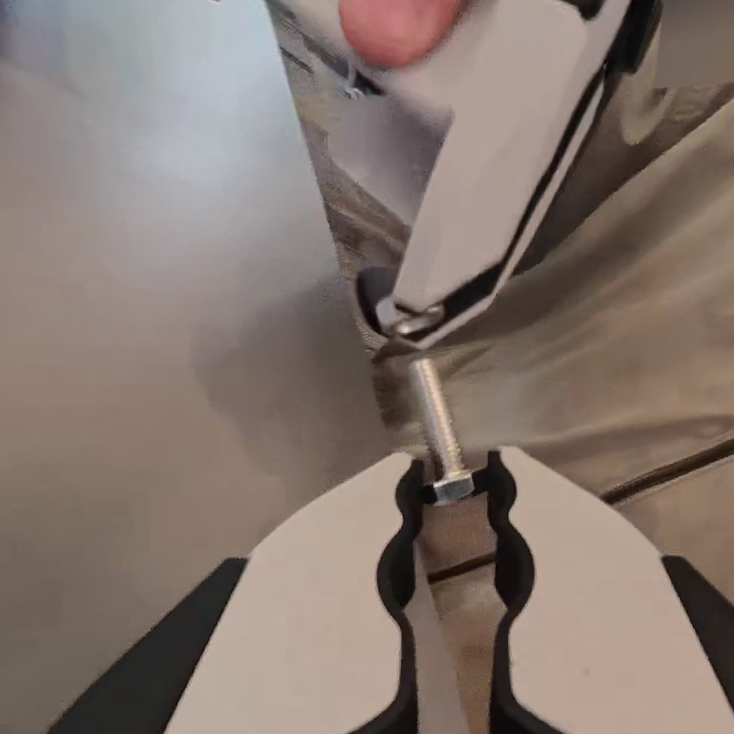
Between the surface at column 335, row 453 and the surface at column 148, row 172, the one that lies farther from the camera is the surface at column 148, row 172.
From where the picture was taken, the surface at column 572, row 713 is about 6 centimeters away.
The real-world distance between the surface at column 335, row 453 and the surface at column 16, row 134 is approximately 18 centimeters.
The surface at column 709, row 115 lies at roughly 34 centimeters from the camera.
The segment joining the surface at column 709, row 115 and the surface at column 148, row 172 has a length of 30 centimeters.
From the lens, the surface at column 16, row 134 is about 30 centimeters away.
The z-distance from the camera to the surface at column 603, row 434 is 29 centimeters.
